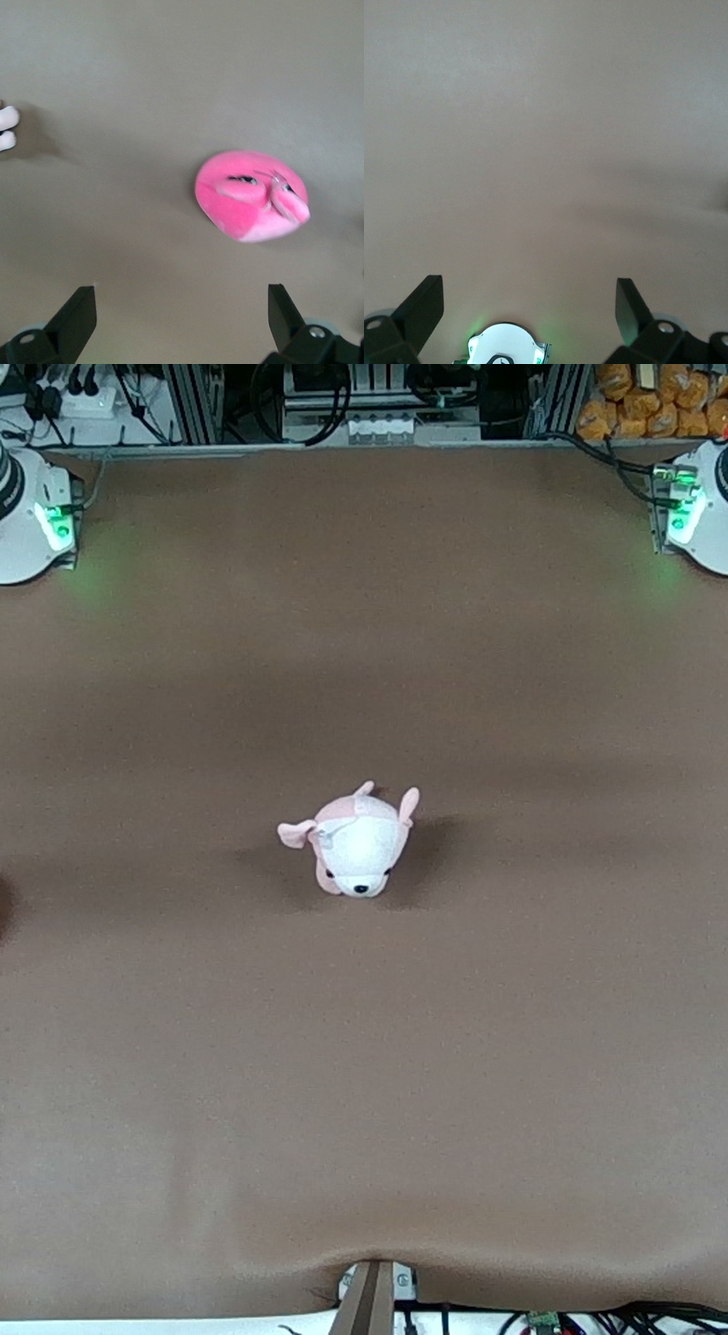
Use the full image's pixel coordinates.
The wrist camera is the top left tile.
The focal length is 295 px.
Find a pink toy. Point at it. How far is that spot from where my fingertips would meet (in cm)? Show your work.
Where the fingertips would meet: pixel (181, 289), depth ≈ 16.4 cm
Pink toy: pixel (253, 195), depth ≈ 39.6 cm
Forward = object depth - fingertip depth = 39.6 - 16.4 = 23.2 cm
Right of the fingertips ≈ 8.1 cm
Down from the fingertips ≈ -4.3 cm
Distance = √(forward² + right² + down²) = √(23.2² + 8.1² + (-4.3)²) = 24.9 cm
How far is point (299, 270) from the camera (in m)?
0.57
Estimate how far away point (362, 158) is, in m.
0.53
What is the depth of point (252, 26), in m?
0.54
